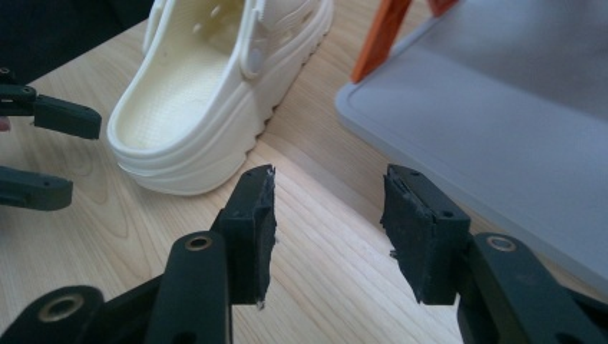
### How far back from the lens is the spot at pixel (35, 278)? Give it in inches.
8.0 in.

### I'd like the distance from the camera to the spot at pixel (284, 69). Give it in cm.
24.9 cm.

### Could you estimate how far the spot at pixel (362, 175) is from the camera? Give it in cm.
20.9 cm.

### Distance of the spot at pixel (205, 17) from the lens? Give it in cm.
27.3 cm.

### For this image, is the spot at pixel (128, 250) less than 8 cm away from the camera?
No.

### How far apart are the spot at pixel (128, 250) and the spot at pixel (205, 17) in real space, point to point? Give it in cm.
20.2 cm.

